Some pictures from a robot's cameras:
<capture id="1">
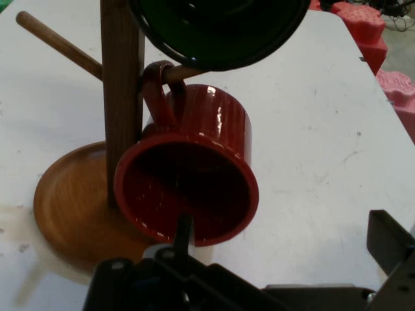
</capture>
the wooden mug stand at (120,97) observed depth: 26.2 cm
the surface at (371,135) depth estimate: 49.8 cm
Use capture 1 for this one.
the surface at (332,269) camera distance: 34.1 cm
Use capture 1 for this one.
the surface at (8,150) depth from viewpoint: 40.1 cm
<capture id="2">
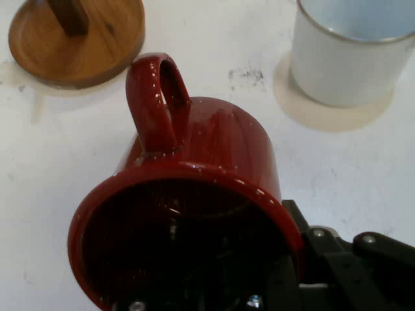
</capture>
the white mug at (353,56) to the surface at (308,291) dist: 22.2 cm
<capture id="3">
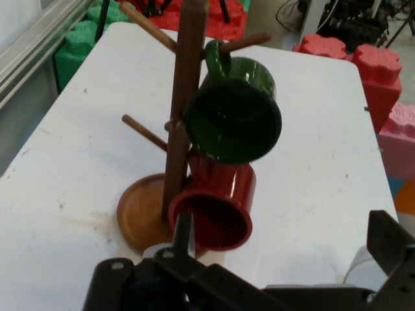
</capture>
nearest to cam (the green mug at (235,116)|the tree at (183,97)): the tree
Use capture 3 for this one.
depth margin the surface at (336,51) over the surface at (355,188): 41.4 cm
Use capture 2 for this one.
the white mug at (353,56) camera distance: 28.6 cm
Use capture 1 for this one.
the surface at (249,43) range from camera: 21.5 cm
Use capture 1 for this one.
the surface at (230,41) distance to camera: 22.9 cm
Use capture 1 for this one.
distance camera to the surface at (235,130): 26.9 cm
